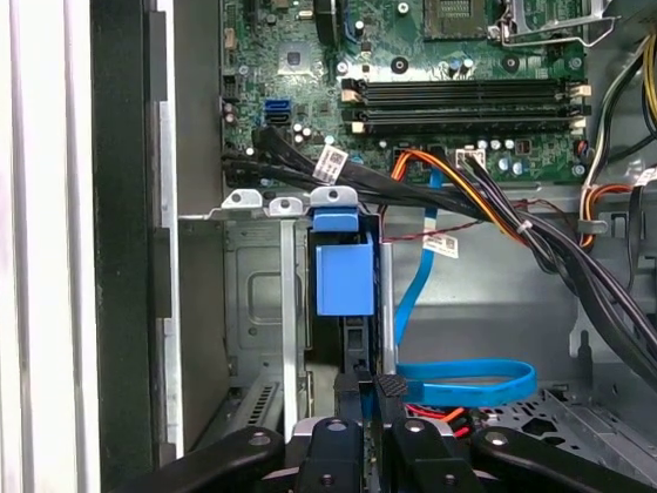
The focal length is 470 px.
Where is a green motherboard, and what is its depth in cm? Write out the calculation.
Pixel: (417, 8)
Opposite edges: (224, 56), (583, 56)
Size in pixels = 583 - 224 = 359 px
Physical size: about 24.4 cm
Depth = focal length * physical size / size in pixels = 470 * 24.4 / 359 = 31.9 cm
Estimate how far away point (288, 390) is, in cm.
17.7
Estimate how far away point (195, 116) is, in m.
0.244
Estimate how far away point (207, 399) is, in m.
0.260
